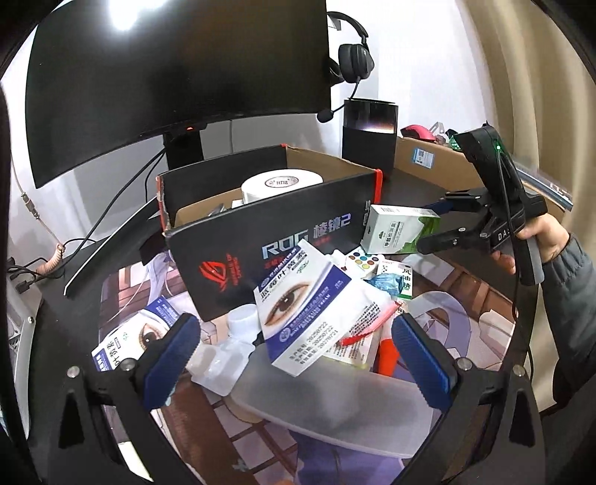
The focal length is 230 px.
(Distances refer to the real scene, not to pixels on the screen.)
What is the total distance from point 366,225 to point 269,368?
0.656 ft

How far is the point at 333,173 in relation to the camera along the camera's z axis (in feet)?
1.042

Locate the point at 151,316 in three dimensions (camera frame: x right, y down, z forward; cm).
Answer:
(-13.6, 6.3, 17.7)

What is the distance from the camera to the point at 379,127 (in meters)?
0.449

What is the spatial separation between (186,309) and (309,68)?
1.601ft

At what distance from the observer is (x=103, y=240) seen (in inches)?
14.07

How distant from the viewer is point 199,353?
0.520 ft

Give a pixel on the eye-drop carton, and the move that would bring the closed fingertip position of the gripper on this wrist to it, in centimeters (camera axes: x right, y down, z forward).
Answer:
(316,310), offset (1.2, 0.0, -0.4)

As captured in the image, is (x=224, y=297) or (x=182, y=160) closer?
(x=224, y=297)

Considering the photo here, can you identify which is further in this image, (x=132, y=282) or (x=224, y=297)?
(x=132, y=282)

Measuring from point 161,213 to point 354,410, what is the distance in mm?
216

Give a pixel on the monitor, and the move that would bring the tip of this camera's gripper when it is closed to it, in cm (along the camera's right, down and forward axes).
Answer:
(178, 75), offset (-19.0, -31.5, 12.3)

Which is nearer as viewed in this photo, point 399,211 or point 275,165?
point 399,211

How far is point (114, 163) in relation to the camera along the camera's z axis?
40.5 cm

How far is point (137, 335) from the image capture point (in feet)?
0.521

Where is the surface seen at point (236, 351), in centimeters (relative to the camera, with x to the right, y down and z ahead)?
(-4.5, 7.7, 15.6)

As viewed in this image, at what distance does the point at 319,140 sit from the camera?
73.9cm

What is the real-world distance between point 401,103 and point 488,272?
2.355 ft

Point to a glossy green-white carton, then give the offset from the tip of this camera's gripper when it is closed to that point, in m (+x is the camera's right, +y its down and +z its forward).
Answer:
(400, 230), offset (0.128, -0.058, 0.129)

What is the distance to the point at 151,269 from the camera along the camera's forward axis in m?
0.275

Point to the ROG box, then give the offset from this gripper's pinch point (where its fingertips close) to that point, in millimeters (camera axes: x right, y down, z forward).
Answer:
(260,239), offset (-30, -43, 64)
